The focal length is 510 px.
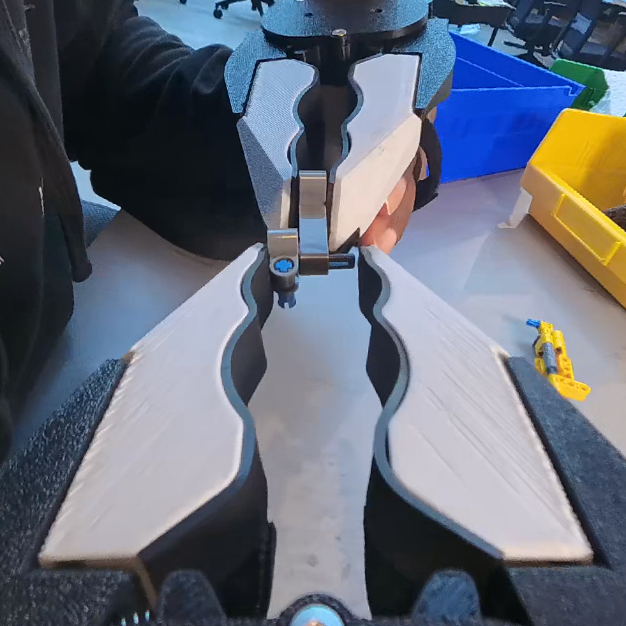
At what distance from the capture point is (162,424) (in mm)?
81

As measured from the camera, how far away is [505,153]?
0.569m

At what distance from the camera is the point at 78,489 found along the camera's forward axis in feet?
0.234

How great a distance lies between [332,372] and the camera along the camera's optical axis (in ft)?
0.968

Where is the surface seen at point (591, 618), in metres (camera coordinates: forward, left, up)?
(0.057, -0.031, -0.034)

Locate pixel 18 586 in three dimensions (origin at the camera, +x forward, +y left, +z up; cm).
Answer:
(6.1, 3.4, -3.1)

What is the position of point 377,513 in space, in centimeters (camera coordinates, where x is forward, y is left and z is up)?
(7.8, -1.0, -3.0)

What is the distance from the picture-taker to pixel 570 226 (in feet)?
1.458

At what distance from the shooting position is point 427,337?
10.0 cm

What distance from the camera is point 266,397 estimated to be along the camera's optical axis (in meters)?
0.271

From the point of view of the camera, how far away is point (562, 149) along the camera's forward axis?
1.596ft

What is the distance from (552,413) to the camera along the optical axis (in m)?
0.082
